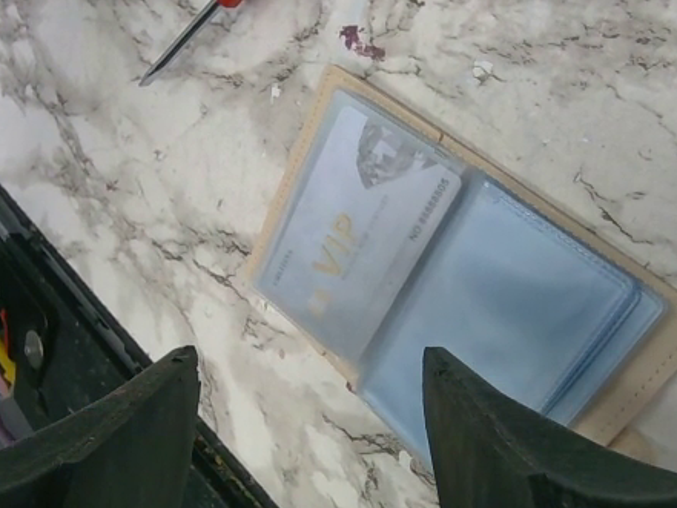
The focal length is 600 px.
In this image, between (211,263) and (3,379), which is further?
(3,379)

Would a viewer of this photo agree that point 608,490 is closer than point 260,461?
Yes

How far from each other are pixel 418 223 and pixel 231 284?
0.121 m

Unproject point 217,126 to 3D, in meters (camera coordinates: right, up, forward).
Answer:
(-0.060, 0.062, 0.297)

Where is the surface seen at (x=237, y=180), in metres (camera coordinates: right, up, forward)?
(-0.049, 0.035, 0.290)

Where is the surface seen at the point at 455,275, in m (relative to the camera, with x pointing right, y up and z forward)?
(0.039, -0.007, 0.202)

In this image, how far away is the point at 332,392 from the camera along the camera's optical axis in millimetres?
256

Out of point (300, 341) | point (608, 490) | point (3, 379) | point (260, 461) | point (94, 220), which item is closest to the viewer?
point (608, 490)

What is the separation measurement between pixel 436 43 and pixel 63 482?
0.613 feet

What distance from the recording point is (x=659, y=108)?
0.168m

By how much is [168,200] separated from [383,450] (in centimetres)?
18.0

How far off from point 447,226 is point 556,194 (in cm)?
3.6

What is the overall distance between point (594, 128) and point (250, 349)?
0.598 ft

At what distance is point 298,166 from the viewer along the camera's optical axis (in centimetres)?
24.0

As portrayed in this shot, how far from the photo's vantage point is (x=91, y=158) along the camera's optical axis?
0.385m

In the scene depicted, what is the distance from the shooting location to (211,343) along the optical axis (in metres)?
0.312

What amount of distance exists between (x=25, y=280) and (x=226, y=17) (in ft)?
0.930

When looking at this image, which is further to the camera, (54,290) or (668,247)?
(54,290)

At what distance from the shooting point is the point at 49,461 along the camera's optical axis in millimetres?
78

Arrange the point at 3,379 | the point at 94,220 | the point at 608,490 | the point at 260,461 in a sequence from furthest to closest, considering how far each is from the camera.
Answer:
the point at 3,379 → the point at 94,220 → the point at 260,461 → the point at 608,490

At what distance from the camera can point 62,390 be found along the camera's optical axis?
434 millimetres

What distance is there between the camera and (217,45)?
0.294 meters

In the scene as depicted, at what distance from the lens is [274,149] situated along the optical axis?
10.69 inches
